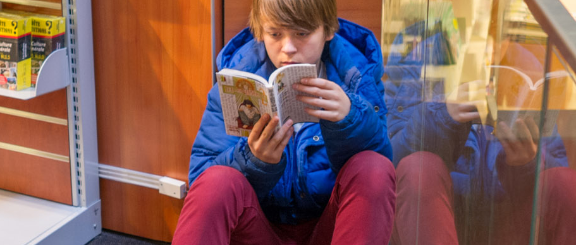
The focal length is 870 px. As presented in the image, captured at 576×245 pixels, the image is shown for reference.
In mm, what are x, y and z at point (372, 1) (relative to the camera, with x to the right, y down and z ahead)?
(256, -368, 2696)

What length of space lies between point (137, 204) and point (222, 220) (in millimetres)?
962

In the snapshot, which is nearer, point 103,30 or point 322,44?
point 322,44

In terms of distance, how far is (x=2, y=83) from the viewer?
2750 mm

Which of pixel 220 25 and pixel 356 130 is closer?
pixel 356 130

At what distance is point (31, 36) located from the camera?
274cm

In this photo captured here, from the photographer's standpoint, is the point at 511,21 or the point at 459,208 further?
the point at 459,208

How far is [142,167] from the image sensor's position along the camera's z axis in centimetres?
292

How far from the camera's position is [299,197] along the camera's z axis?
2.34m

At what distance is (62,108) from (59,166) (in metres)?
0.22

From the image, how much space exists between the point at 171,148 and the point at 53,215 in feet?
1.55

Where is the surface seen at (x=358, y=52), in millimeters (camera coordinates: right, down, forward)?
(190, -189, 2392)

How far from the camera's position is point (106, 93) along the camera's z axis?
2888mm

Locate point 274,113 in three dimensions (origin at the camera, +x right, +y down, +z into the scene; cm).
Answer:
(-3, -2, 204)

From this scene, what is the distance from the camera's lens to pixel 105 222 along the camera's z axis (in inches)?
120

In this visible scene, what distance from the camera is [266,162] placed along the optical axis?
2141 millimetres

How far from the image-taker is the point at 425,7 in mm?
1770

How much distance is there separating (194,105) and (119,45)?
12.7 inches

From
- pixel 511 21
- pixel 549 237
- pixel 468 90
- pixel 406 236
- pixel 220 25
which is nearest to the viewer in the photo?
pixel 549 237

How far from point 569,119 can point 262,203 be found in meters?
1.53

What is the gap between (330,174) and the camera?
7.65 ft

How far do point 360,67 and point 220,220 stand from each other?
0.59 metres

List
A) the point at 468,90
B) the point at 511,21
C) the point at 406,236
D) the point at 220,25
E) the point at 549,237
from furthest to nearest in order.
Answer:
the point at 220,25
the point at 406,236
the point at 468,90
the point at 511,21
the point at 549,237
